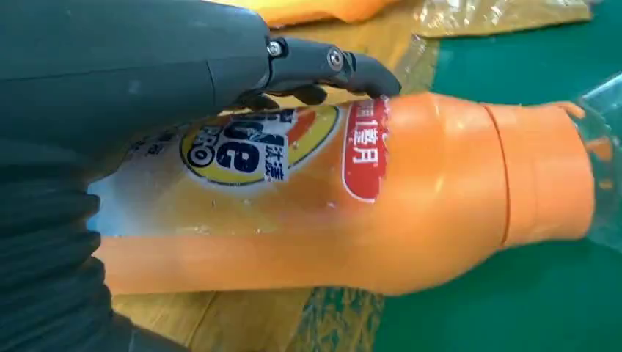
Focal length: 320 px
distance from camera to the point at [285, 177]?
15.1 cm

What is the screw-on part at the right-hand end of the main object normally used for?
Closing the container

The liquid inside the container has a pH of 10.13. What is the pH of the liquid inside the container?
The liquid has a pH of 10.13.

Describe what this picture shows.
A dark robotic hand rests against an orange bottle with a printed label, lying on its side above a wooden and green surface.

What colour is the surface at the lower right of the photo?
The surface at the lower right is green.

